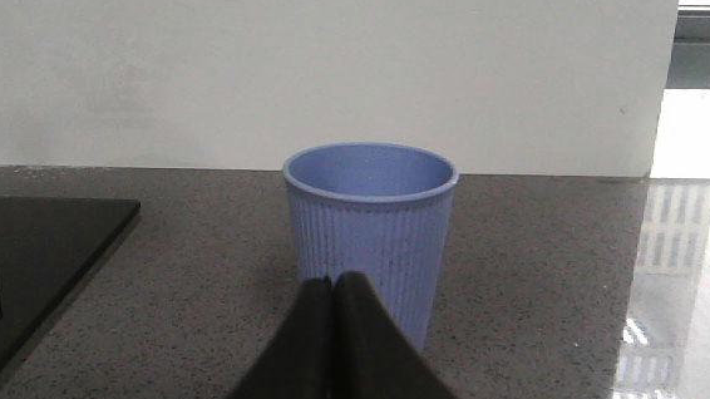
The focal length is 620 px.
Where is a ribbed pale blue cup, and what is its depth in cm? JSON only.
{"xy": [369, 201], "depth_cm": 25.2}
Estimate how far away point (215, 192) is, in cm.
54.7
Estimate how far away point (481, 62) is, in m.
0.57
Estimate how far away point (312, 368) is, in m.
0.08
